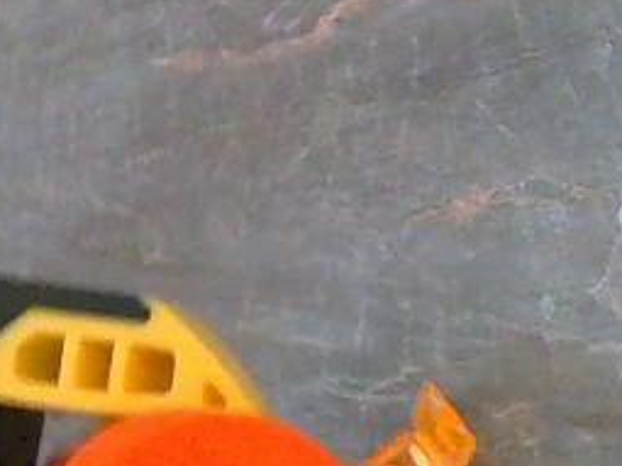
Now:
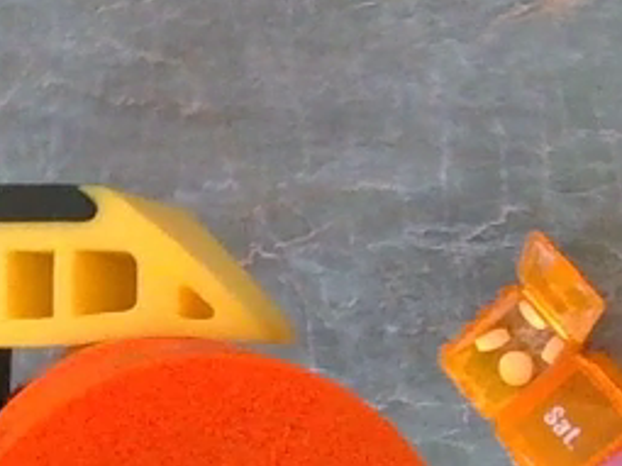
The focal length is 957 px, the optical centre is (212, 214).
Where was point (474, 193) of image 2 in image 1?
[381, 354]
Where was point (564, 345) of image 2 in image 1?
out of view
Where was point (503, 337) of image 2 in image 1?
out of view
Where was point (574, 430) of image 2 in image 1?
out of view
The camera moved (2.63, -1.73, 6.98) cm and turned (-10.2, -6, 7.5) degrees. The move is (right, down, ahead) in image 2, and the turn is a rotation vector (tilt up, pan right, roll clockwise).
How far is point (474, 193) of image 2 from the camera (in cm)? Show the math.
Match in image 1: (381, 354)
Lens distortion: small
Corrected for the turn = (381, 354) rotated by (10.2, 6, -7.5) degrees = (491, 154)
Parallax in y = 154 - 193 = -39 px
Pixels from centre = 154 - 214 = -60 px
Depth = (focal length * move down - pixels from centre * move ahead) / parallax = (957 * (-1.73) - (-60) * 6.98) / (-39) = (-1655.61 - (-418.8)) / (-39) = -1236.81 / (-39) = 31.7 cm
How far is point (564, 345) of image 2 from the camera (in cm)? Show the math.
Match in image 1: out of view, so can't triangulate
Depth by eye ≈ 29.2 cm
